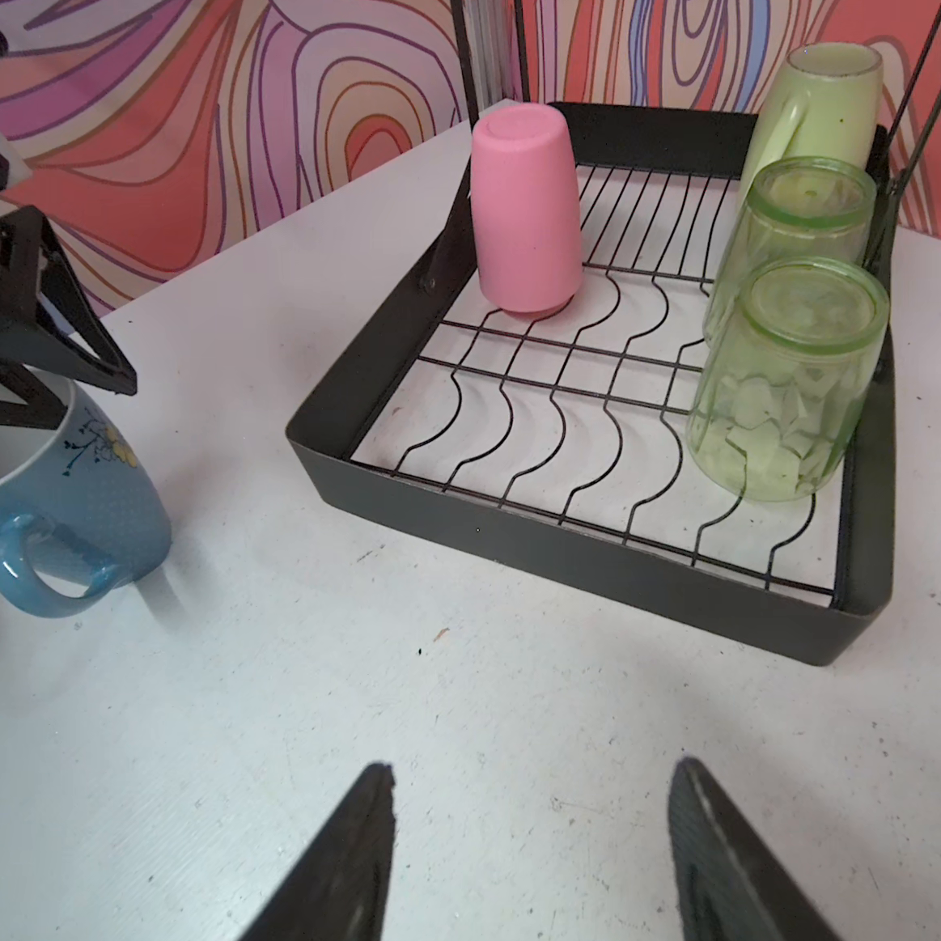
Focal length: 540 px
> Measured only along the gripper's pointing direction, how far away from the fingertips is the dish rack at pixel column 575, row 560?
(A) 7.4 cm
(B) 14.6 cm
B
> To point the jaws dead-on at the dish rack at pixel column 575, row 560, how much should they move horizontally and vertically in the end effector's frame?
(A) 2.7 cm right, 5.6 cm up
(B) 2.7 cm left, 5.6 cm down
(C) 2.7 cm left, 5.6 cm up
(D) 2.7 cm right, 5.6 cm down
D
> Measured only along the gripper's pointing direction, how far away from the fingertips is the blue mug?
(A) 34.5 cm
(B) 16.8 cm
B
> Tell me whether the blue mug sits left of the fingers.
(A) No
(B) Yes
B
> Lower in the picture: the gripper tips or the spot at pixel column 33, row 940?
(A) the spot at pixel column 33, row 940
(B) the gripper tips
A
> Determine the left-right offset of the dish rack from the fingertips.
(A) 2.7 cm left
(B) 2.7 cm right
B
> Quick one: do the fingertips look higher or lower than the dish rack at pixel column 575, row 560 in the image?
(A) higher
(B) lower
B
